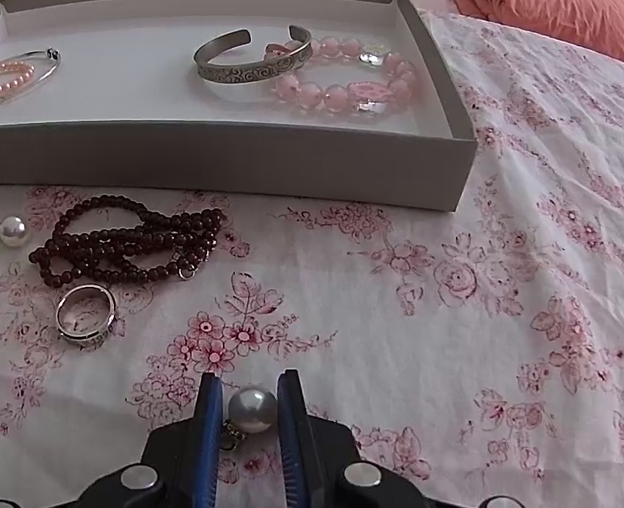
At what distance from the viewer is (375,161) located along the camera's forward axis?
16.4cm

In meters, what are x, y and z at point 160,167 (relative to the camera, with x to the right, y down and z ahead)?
(-0.057, -0.033, 0.168)

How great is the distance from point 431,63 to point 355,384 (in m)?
0.171

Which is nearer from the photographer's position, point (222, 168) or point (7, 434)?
point (7, 434)

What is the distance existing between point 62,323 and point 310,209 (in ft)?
0.326

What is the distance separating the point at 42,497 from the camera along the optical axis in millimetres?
98

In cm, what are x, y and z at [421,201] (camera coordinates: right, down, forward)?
(4.3, -2.0, 17.8)

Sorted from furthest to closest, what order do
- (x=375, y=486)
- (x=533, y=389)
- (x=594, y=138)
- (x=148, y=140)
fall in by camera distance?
(x=594, y=138)
(x=148, y=140)
(x=533, y=389)
(x=375, y=486)

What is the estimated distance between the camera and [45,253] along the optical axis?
0.492 feet

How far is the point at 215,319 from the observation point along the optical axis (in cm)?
14.3

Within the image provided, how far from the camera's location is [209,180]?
0.174 m

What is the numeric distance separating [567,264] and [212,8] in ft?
0.937

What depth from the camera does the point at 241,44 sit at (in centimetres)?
26.6

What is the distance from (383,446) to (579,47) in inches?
16.61

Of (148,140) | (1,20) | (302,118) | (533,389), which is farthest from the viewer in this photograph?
(1,20)

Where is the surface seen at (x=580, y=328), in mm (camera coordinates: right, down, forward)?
(100, 26, 150)

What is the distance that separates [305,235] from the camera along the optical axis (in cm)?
16.9

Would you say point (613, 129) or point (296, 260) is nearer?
point (296, 260)

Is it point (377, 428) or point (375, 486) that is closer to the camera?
point (375, 486)

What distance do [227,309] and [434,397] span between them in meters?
0.070

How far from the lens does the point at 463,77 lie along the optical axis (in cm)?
27.0

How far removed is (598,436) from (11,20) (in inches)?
18.05

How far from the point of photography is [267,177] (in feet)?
0.563
